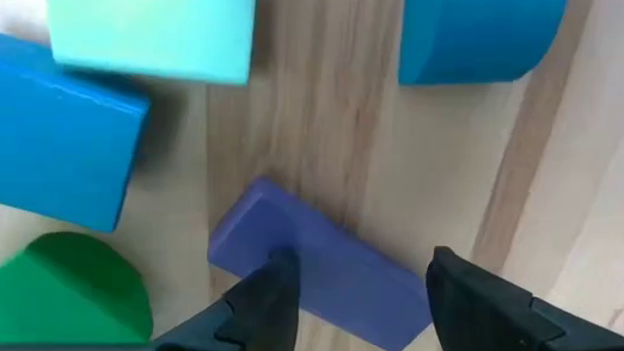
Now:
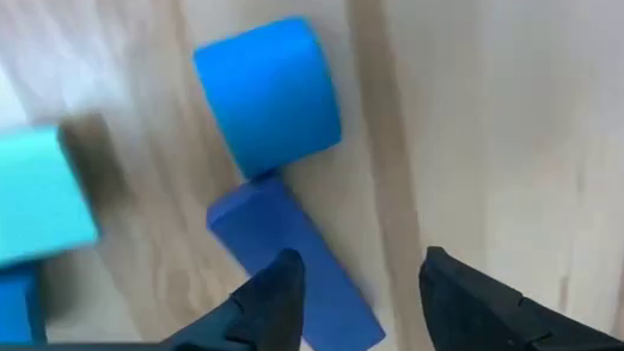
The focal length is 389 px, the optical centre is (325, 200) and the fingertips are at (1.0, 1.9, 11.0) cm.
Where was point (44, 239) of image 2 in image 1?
[186, 59]
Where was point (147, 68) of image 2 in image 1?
out of view
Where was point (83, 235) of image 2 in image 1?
[234, 72]
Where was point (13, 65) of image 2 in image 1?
out of view
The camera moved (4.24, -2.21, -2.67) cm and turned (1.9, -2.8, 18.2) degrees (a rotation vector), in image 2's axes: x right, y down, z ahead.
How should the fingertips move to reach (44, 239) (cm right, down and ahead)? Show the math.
Match in image 1: (186, 59)
Lens distortion: small
Corrected for the turn = (186, 59) rotated by (-1.9, 2.8, -18.2) degrees = (174, 122)
Parallax in x = 174 - 44 = 130 px
Pixels from centre = 174 - 325 = -151 px
Depth = (focal length * move right - pixels from centre * move ahead) / parallax = (389 * 4.24 - (-151) * (-2.67)) / 130 = (1649.36 - 403.17) / 130 = 1246.19 / 130 = 9.6 cm
Right of the camera = (x - centre x) * depth / focal length = (44 - 325) * 9.6 / 389 = -6.9 cm
Down from the camera = (y - centre y) * depth / focal length = (239 - 200) * 9.6 / 389 = 1.0 cm
From the fingertips = (right, down, depth) - fingertips = (-6.9, 1.0, 9.6) - (1.0, 1.9, 11.0) = (-7.9, -0.9, -1.4) cm
Would the fingertips close on that exact spot? no
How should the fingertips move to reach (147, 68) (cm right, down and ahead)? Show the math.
Match in image 1: out of view, so can't triangulate
Depth by eye ~ 10.1 cm
Right of the camera = (x - centre x) * depth / focal length = (147 - 325) * 10.1 / 389 = -4.6 cm
Down from the camera = (y - centre y) * depth / focal length = (68 - 200) * 10.1 / 389 = -3.4 cm
From the fingertips = (right, down, depth) - fingertips = (-4.6, -3.4, 10.1) - (1.0, 1.9, 11.0) = (-5.6, -5.3, -0.9) cm
Would the fingertips close on that exact spot? no
